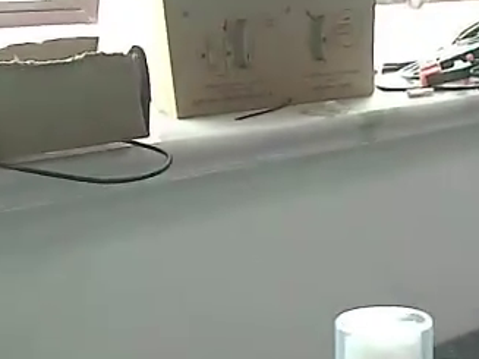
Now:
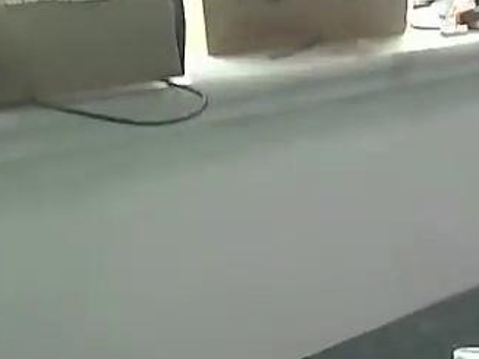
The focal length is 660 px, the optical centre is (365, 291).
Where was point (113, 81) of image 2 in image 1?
[77, 141]
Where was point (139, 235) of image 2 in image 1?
[106, 295]
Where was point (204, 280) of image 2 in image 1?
[174, 340]
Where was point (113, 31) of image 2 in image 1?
[77, 93]
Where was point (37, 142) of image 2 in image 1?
[0, 204]
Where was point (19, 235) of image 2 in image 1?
out of view
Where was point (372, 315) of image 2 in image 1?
out of view
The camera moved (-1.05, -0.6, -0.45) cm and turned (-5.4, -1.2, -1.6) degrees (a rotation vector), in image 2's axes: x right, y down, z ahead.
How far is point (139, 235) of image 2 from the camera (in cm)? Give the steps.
Same point in image 1: (106, 295)
Lens distortion: small
Without the rotation = (106, 295) rotated by (5.4, 1.2, 1.6) degrees = (122, 226)
Shift in x = 122 - 139 = -17 px
Pixels from centre = 122 - 365 = -243 px
Depth = (focal length * move right - pixels from centre * move ahead) / shift = (660 * (-1.05) - (-243) * (-0.45)) / (-17) = (-693 - 109.35) / (-17) = -802.35 / (-17) = 47.2 cm
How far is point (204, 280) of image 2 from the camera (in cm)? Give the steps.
Same point in image 1: (174, 340)
Lens distortion: small
Without the rotation = (174, 340) rotated by (5.4, 1.2, 1.6) degrees = (189, 272)
Shift in x = 189 - 204 = -15 px
Pixels from centre = 189 - 365 = -176 px
Depth = (focal length * move right - pixels from centre * move ahead) / shift = (660 * (-1.05) - (-176) * (-0.45)) / (-15) = (-693 - 79.2) / (-15) = -772.2 / (-15) = 51.5 cm
